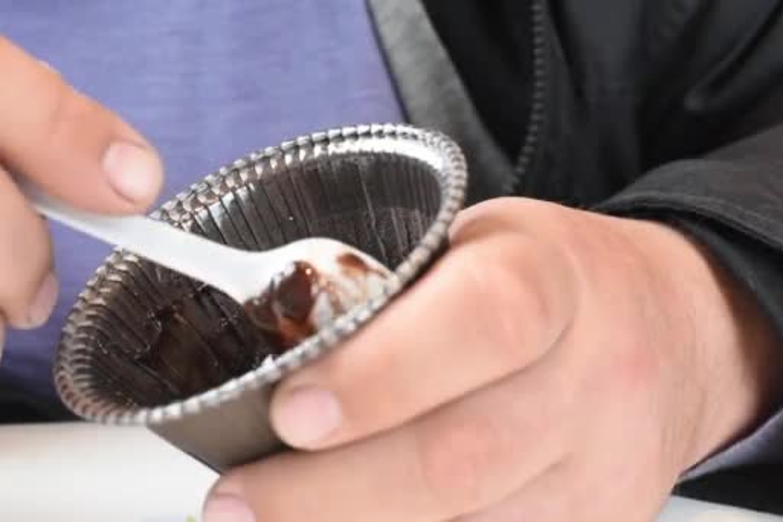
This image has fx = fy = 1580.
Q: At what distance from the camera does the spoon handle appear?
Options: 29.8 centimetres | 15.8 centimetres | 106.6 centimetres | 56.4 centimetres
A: 29.8 centimetres
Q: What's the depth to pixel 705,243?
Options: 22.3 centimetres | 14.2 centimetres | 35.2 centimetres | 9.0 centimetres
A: 35.2 centimetres
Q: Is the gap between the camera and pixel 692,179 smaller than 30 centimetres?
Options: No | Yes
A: No
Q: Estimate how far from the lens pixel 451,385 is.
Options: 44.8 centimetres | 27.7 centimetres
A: 27.7 centimetres
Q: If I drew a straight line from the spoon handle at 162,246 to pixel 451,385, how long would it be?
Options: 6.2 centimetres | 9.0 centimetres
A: 6.2 centimetres
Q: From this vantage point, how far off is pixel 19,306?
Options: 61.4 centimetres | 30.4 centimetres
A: 30.4 centimetres
